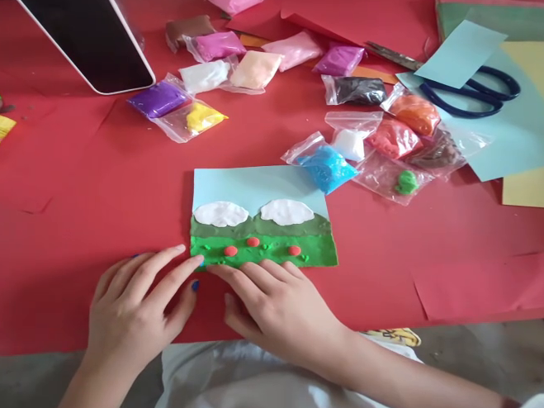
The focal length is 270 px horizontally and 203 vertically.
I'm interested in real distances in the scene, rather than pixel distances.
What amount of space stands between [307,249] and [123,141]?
276 mm

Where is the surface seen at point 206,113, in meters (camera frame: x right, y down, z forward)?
(-0.079, -0.145, 0.304)

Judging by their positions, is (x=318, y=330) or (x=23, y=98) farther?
(x=23, y=98)

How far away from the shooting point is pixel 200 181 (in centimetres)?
30.0

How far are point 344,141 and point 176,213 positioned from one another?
0.705 ft

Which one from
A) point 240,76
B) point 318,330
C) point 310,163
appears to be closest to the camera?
point 318,330

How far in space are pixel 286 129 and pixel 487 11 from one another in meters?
0.370

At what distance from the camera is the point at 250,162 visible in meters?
0.305

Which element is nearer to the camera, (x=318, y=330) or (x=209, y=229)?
(x=318, y=330)

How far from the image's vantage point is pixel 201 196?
29.7 centimetres

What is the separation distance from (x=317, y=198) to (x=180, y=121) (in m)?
0.200

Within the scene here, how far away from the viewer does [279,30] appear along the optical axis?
345 mm

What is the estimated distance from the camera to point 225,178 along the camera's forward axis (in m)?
0.302

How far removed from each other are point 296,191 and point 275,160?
0.172 ft

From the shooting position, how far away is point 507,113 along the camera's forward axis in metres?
0.333

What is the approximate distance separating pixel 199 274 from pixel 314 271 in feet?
0.378

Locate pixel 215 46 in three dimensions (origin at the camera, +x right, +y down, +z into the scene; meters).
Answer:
(-0.072, -0.268, 0.309)

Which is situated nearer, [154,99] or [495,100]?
[154,99]

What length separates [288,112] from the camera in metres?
0.326

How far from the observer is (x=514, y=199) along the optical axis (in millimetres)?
327

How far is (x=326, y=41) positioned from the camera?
0.336 m

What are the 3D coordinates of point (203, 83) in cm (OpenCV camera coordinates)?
(-8.6, -20.3, 31.2)

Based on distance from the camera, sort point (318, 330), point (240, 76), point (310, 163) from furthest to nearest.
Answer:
point (240, 76) > point (310, 163) > point (318, 330)
